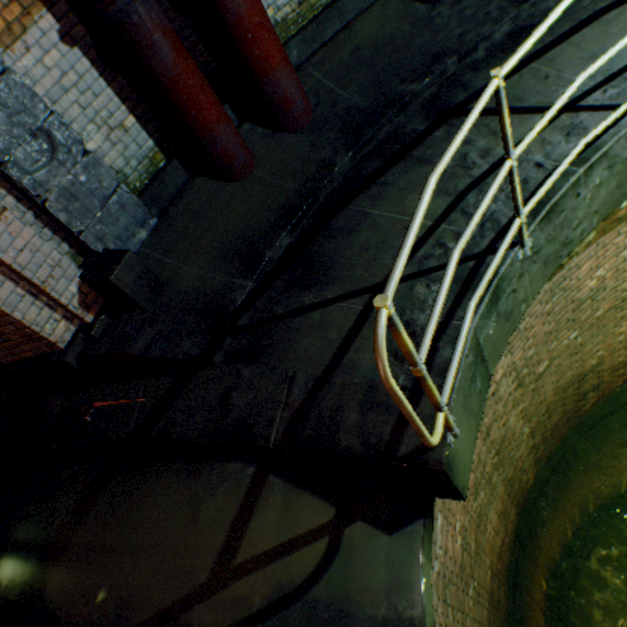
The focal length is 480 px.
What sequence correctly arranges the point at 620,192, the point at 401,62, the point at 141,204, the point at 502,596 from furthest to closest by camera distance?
the point at 502,596 > the point at 401,62 > the point at 141,204 > the point at 620,192

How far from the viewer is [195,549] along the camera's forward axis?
3.29m

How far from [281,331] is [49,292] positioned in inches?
81.6

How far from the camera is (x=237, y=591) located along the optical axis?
2.98 metres

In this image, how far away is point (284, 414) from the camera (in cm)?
347

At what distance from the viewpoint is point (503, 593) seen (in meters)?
6.17

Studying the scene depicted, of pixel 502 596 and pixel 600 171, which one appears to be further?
pixel 502 596

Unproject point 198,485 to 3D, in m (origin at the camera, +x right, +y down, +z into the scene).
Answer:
(-0.88, 1.33, 3.61)

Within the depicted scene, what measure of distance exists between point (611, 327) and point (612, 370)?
3.81 feet

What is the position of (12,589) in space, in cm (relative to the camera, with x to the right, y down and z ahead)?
(-246, 227, 381)

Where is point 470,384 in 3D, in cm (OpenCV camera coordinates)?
(105, 48, 318)

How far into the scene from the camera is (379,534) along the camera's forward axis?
3.02 meters

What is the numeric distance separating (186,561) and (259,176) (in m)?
3.63

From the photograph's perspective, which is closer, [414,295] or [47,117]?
[414,295]

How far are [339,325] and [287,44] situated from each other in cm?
348

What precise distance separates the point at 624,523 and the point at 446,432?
1097 centimetres

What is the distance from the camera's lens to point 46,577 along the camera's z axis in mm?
3729

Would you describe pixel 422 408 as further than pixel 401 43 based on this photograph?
No

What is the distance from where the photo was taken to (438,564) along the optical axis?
3.61m

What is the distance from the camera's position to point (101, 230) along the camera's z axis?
4.49 m

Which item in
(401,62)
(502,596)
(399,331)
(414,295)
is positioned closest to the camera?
(399,331)

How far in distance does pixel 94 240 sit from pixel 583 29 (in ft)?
15.5

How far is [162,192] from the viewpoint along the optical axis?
5014 millimetres
